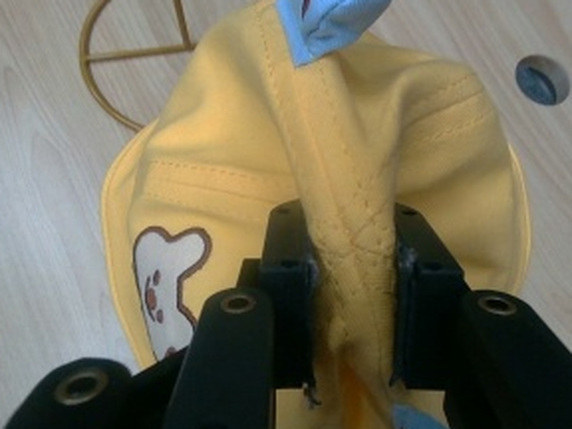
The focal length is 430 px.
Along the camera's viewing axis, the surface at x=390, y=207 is 92mm out.
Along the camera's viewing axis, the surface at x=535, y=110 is 353mm out.
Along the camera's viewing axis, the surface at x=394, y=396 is 87mm out.
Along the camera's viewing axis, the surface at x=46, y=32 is 337mm out.
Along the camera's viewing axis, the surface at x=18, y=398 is 268mm out.
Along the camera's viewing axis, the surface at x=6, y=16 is 338mm out.
